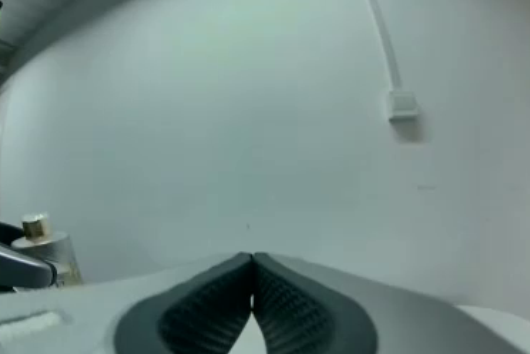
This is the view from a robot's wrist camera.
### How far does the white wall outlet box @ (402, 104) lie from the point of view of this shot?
58.2 cm.

